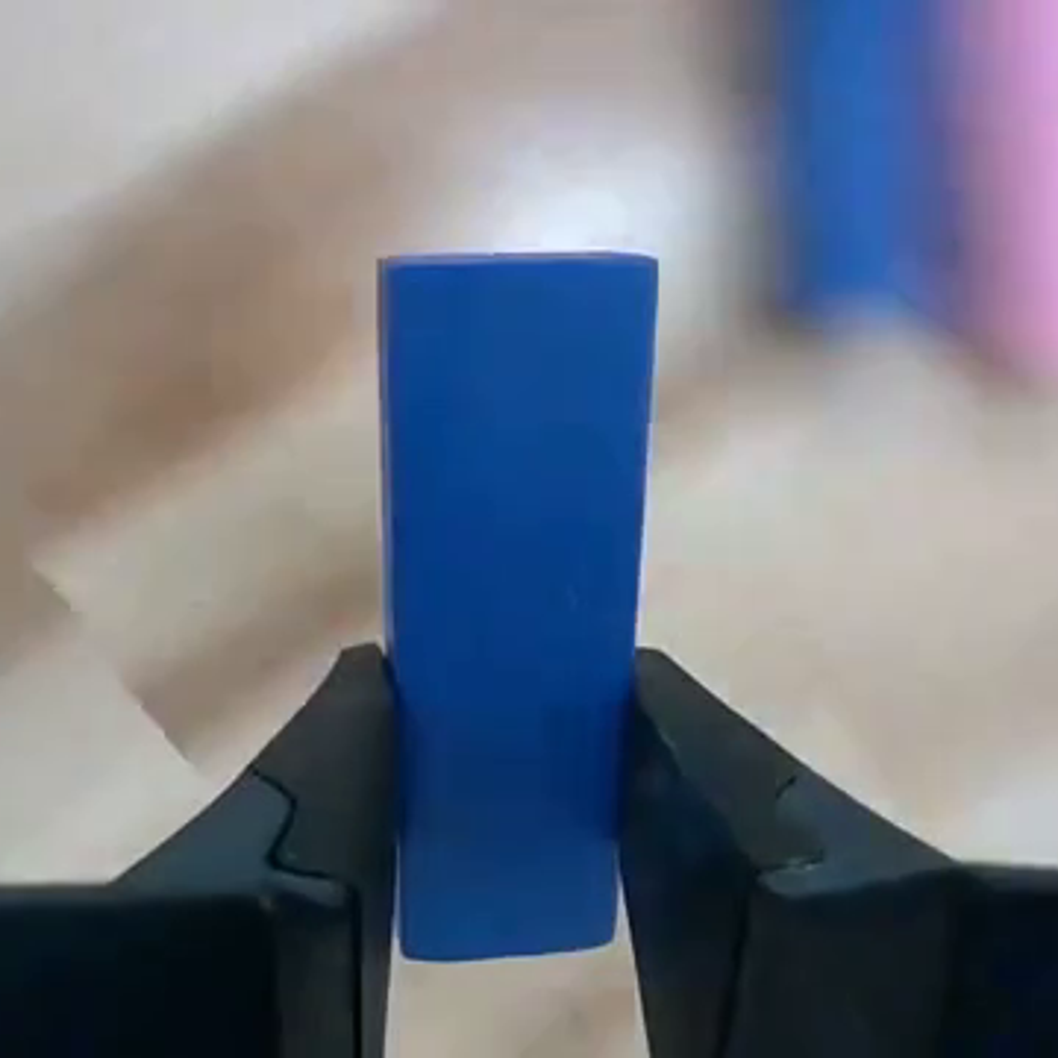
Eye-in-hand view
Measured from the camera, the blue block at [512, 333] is 8.1cm away.
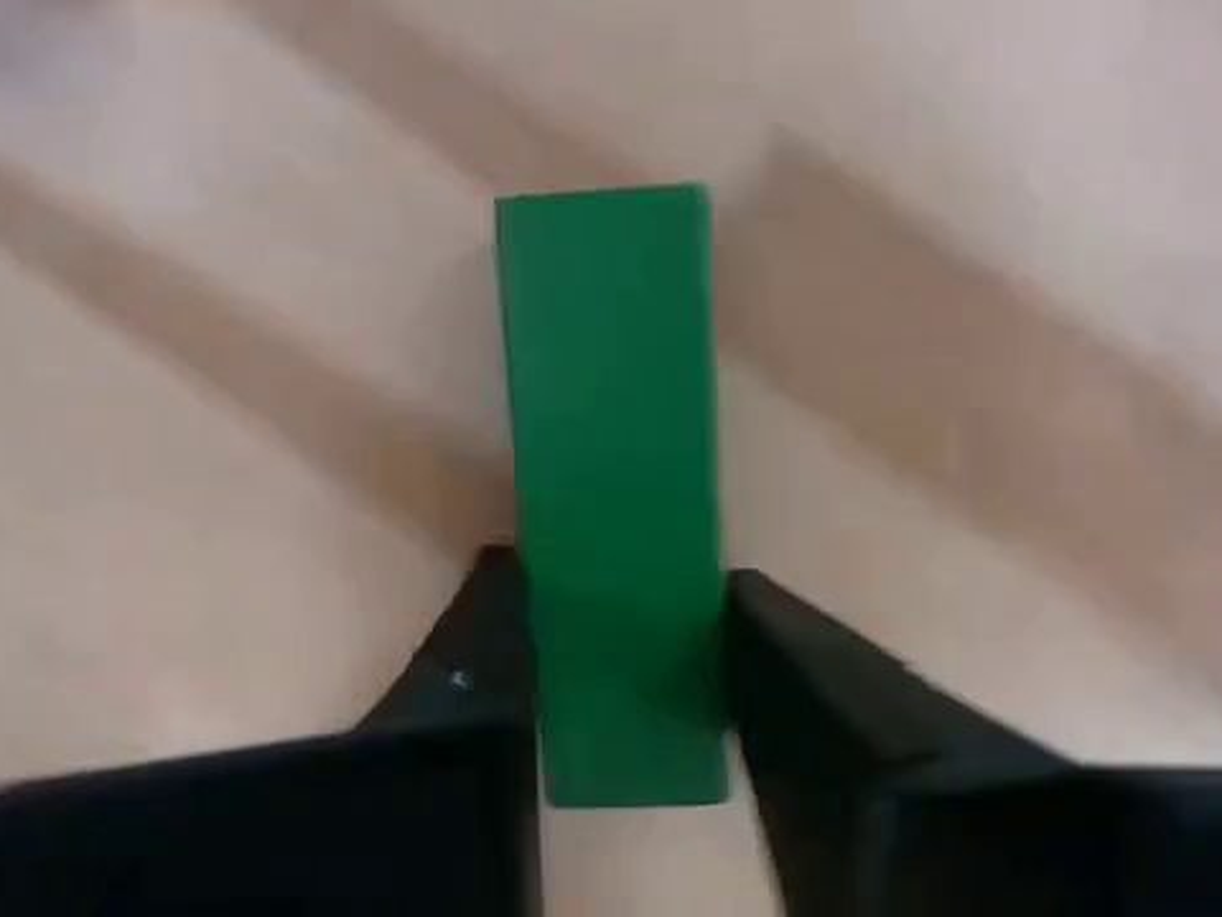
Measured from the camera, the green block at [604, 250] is 8.5cm away.
